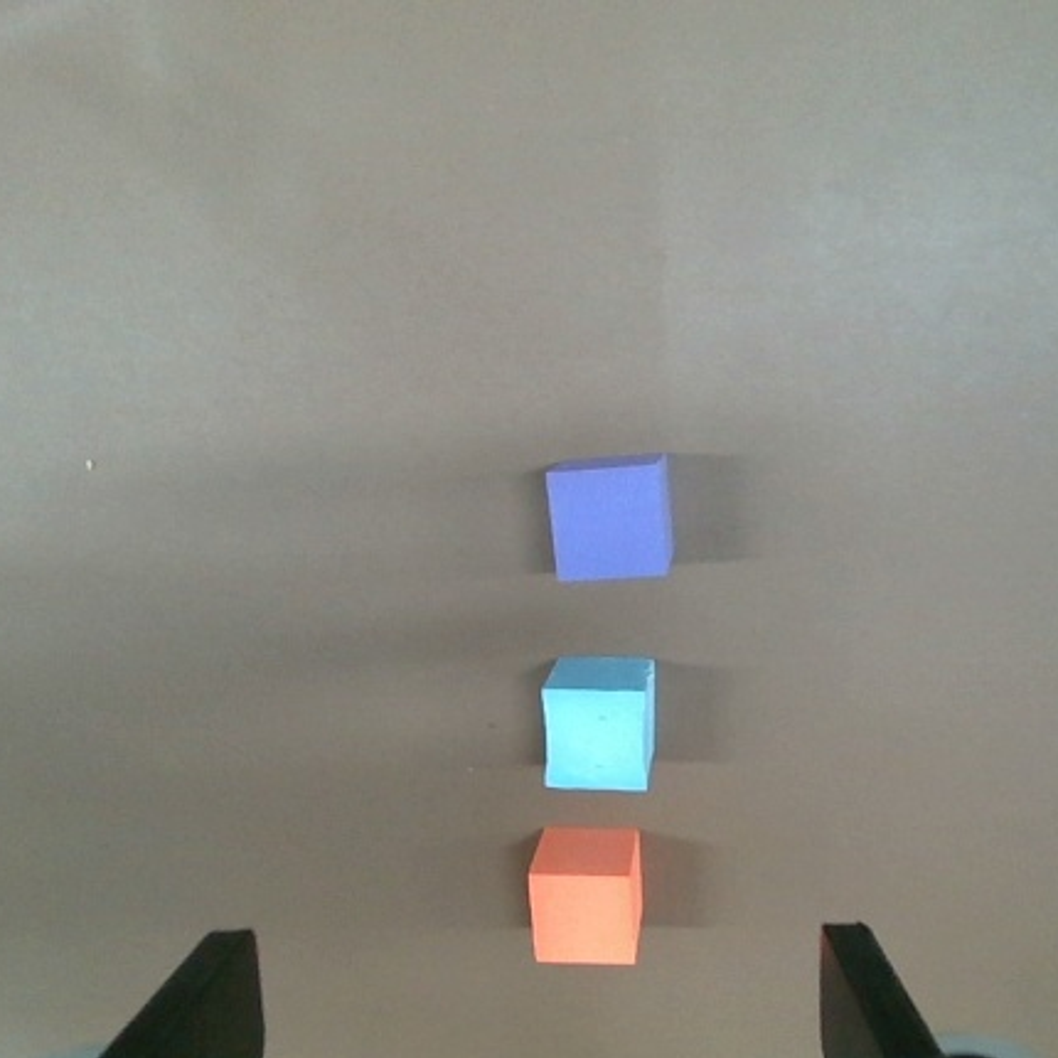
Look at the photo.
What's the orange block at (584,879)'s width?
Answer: 0.067 m
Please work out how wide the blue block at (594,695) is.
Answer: 0.062 m
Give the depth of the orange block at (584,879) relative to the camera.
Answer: 0.570 m
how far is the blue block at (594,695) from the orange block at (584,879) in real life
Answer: 0.118 m
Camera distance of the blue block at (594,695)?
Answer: 0.540 m
